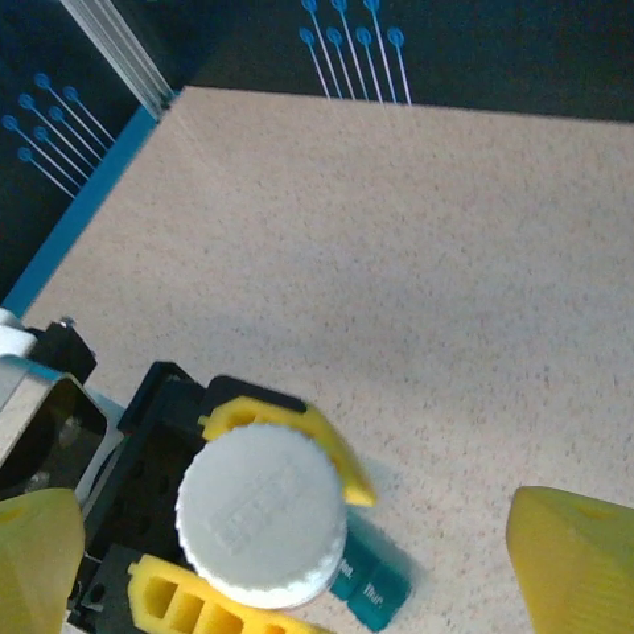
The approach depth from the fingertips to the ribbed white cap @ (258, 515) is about 2 centimetres.
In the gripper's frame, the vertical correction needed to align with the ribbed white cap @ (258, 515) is 2 centimetres down.
